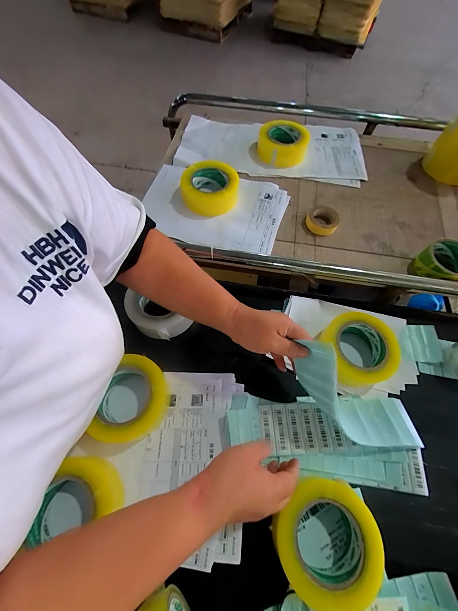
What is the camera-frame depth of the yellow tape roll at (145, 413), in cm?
40.8
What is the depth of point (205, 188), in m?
0.555
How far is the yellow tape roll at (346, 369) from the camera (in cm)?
46.0
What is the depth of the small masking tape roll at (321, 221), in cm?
58.1
